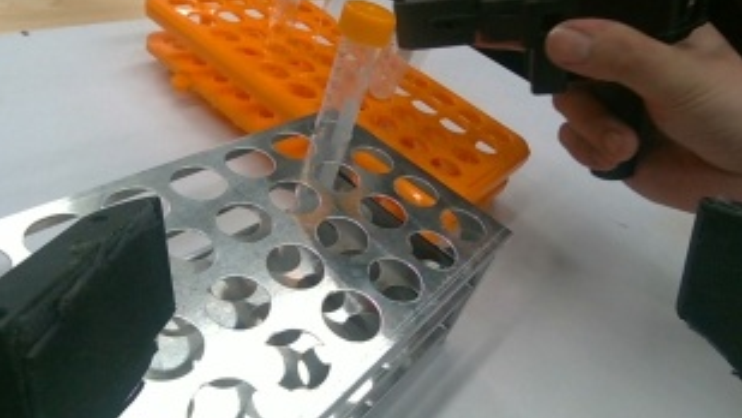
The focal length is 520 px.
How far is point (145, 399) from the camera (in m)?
0.12
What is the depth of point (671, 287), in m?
0.34
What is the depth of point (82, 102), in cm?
30.9
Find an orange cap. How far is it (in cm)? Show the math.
Pixel: (368, 20)
Opposite edges: (341, 14), (391, 31)
Span in pixels = sqrt((391 - 341)^2 + (31 - 14)^2) = 53 px
Real span: about 2.0 cm
Depth = focal length * real span / span in pixels = 520 * 2.0 / 53 = 19.6 cm
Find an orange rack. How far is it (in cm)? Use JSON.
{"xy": [255, 68], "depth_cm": 29.8}
